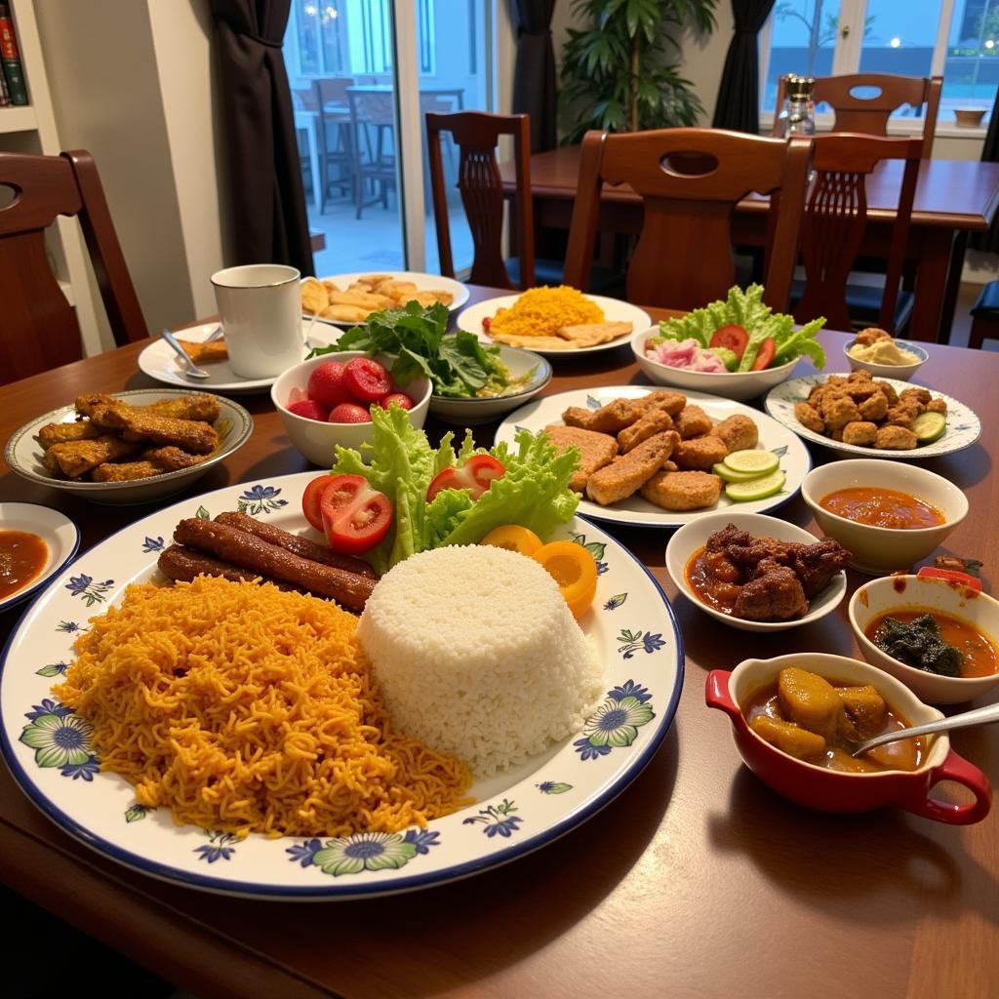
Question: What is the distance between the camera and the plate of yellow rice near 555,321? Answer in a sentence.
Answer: The plate of yellow rice near 555,321 sits about 132.1 centimetres away.

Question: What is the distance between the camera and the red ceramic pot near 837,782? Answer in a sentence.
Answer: The red ceramic pot near 837,782 sits about 72.6 centimetres away.

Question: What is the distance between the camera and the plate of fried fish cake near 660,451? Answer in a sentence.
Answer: The plate of fried fish cake near 660,451 sits about 101.1 centimetres away.

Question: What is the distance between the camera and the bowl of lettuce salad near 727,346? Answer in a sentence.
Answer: The bowl of lettuce salad near 727,346 sits about 123.8 centimetres away.

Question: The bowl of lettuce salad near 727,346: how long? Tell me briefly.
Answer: Roughly 17.2 centimetres at its longest.

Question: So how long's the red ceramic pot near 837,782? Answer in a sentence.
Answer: I'd put the red ceramic pot near 837,782 at 17.4 centimetres.

